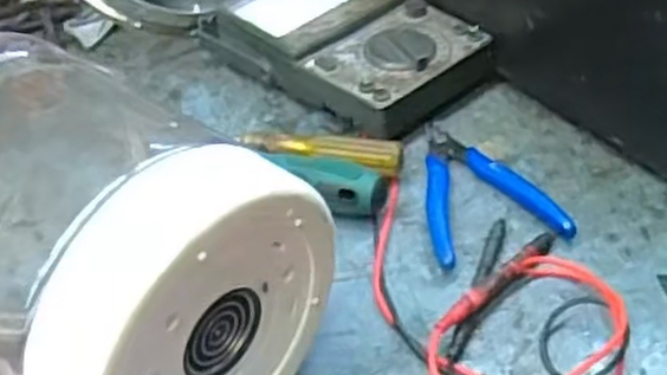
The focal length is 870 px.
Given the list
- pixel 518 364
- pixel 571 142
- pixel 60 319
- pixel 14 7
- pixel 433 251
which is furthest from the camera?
pixel 14 7

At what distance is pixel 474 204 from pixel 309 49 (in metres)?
0.151

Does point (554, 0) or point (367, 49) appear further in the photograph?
point (367, 49)

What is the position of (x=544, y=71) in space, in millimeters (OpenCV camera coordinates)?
(137, -75, 559)

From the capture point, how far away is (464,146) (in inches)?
21.78

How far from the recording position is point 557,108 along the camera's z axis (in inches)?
22.39

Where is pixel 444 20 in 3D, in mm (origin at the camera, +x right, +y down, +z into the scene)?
(76, -114, 595)

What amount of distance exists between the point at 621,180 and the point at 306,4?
10.25 inches

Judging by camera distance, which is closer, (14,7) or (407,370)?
(407,370)

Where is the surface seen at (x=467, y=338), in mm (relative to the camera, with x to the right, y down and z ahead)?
(70, 79, 450)

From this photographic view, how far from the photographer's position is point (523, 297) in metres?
0.468

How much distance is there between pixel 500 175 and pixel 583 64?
0.085 m

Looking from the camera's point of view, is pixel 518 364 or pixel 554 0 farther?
pixel 554 0

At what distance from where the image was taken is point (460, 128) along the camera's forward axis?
0.573 m

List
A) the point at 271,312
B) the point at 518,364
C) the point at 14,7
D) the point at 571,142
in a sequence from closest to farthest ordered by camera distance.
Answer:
the point at 271,312 → the point at 518,364 → the point at 571,142 → the point at 14,7

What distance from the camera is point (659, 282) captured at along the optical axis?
1.536ft

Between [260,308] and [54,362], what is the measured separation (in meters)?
0.091

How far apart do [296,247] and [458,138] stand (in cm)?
21.2

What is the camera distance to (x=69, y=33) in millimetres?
680

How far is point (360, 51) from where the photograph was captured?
0.573m

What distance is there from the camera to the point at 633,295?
46.4 cm

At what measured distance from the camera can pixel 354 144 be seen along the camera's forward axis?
53.8 cm

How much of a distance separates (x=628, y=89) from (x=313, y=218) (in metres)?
0.234
